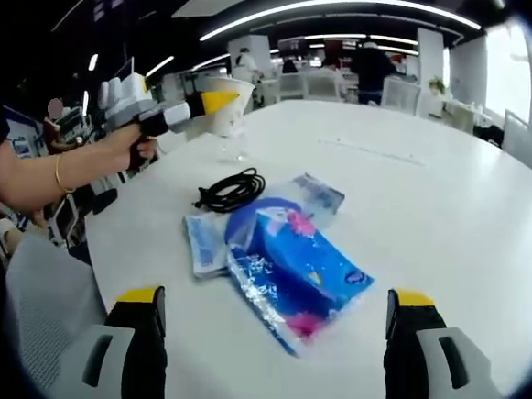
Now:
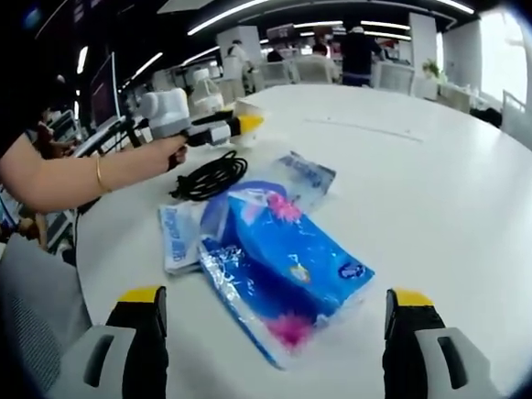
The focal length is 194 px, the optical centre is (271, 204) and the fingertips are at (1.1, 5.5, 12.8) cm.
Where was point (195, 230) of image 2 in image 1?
[219, 239]
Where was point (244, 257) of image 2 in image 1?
[267, 264]
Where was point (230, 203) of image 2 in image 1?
[257, 218]
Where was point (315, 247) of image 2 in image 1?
[326, 258]
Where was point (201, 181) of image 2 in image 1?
[224, 195]
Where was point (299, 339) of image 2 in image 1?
[313, 332]
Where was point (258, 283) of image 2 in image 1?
[280, 287]
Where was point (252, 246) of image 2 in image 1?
[276, 255]
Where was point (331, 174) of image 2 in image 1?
[340, 197]
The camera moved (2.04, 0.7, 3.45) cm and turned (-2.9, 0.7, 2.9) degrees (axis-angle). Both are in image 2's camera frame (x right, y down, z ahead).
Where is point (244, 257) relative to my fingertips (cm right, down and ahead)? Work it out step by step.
Same point in image 1: (267, 264)
Lens distortion: too large to triangulate
Depth by eye ≈ 16.1 cm
Right of the camera ≈ -2.3 cm
Down from the camera ≈ 4.6 cm
From the fingertips = (right, down, depth) - fingertips = (-2.3, 4.6, 16.1) - (1.1, 5.5, 12.8) = (-3.4, -0.9, 3.3) cm
Would closing now pinch that exact spot? no
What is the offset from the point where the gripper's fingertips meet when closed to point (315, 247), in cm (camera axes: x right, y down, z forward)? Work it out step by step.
Same point in image 1: (326, 258)
Lens distortion: too large to triangulate
Depth by eye ≈ 16.0 cm
Right of the camera ≈ 3.8 cm
Down from the camera ≈ 3.7 cm
From the fingertips = (right, down, depth) - fingertips = (3.8, 3.7, 16.0) - (1.1, 5.5, 12.8) = (2.7, -1.8, 3.2) cm
Would closing now pinch that exact spot? no
